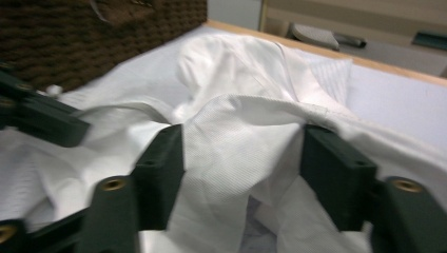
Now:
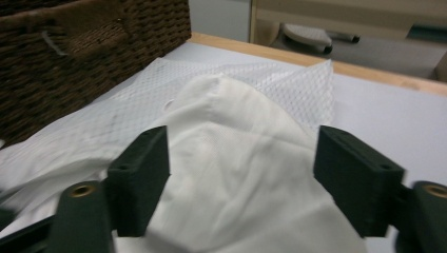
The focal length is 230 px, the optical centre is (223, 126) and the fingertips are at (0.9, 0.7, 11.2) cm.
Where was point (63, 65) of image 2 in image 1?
[103, 31]
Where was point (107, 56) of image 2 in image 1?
[136, 28]
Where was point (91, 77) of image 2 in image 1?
[122, 45]
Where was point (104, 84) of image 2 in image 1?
[131, 53]
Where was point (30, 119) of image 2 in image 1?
[72, 73]
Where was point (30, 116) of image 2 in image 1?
[72, 70]
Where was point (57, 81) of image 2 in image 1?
[95, 44]
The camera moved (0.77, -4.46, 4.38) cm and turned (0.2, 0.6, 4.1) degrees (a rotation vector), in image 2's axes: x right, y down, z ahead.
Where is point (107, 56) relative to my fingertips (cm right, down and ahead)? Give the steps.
Same point in image 1: (136, 28)
Lens distortion: small
Without the rotation = (136, 28) rotated by (-0.2, -0.6, -4.1) degrees = (127, 35)
Parallax in y = 35 − 56 = -21 px
Pixels from centre = 35 − 126 = -91 px
Depth = (focal length × move down − pixels from centre × move ahead) / parallax = (230 × (-4.46) − (-91) × 4.38) / (-21) = (-1025.8 − (-398.58)) / (-21) = -627.22 / (-21) = 29.9 cm
Right of the camera ≈ -15.2 cm
Down from the camera ≈ -9.2 cm
From the fingertips = (right, down, depth) − fingertips = (-15.2, -9.2, 29.9) − (0.9, 0.7, 11.2) = (-16.1, -9.9, 18.7) cm
Would the fingertips close on that exact spot? no
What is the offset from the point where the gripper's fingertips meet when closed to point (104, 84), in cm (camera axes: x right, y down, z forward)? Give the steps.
Same point in image 1: (131, 53)
Lens distortion: small
Without the rotation = (131, 53) rotated by (-0.2, -0.6, -4.1) degrees = (123, 60)
Parallax in y = 60 − 84 = -24 px
Pixels from centre = 60 − 126 = -66 px
Depth = (focal length × move down − pixels from centre × move ahead) / parallax = (230 × (-4.46) − (-66) × 4.38) / (-24) = (-1025.8 − (-289.08)) / (-24) = -736.72 / (-24) = 30.7 cm
Right of the camera = (x − centre x) × depth / focal length = (104 − 223) × 30.7 / 230 = -15.9 cm
Down from the camera = (y − centre y) × depth / focal length = (84 − 126) × 30.7 / 230 = -5.6 cm
From the fingertips = (right, down, depth) − fingertips = (-15.9, -5.6, 30.7) − (0.9, 0.7, 11.2) = (-16.8, -6.3, 19.5) cm
Would the fingertips close on that exact spot? no
